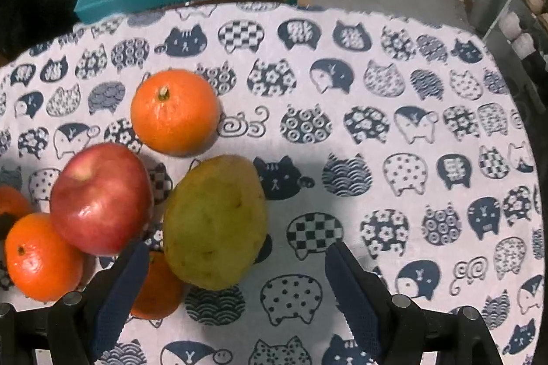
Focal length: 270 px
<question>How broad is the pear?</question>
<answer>Something like 0.056 m.</answer>
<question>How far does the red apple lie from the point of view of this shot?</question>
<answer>0.134 m.</answer>
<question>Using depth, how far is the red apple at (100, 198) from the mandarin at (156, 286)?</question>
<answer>About 0.058 m apart.</answer>
